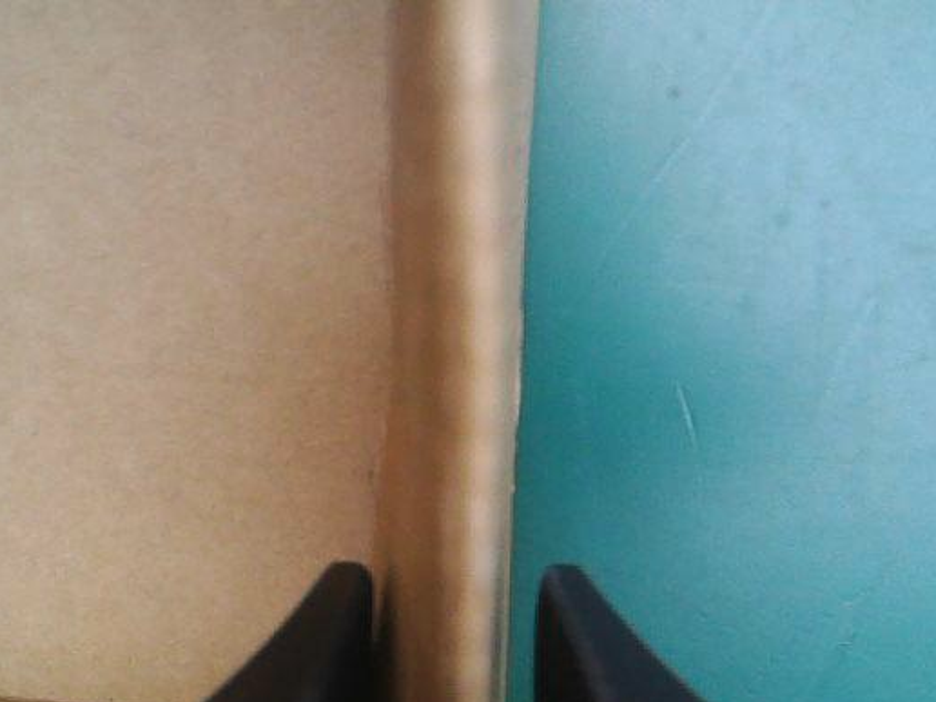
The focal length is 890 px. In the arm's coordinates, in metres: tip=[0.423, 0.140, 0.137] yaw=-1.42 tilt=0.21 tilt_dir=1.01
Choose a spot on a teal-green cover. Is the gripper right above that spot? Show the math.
Teal-green cover: at (773, 363)
Where the gripper would land: (492, 505)
Gap right in the image: about 0.048 m
Gap up in the image: about 0.030 m
Image right, in the arm's axes = (cos(yaw), sin(yaw)) = (cos(-1.42), sin(-1.42)) = (0.150, -0.989)
Image up, in the arm's axes = (-sin(yaw), cos(yaw)) = (0.989, 0.150)
Move = gap right * image right + gap up * image up = 0.048 * (0.150, -0.989) + 0.030 * (0.989, 0.150) = (0.037, -0.043) m
Goal = tip + move = (0.423, 0.140) + (0.037, -0.043) = (0.460, 0.097) m
Length of the move = sqrt(0.037^2 + (-0.043)^2) = 0.057 m
Lined up (within 0.02 m)? 0.057 >= 0.02, so no
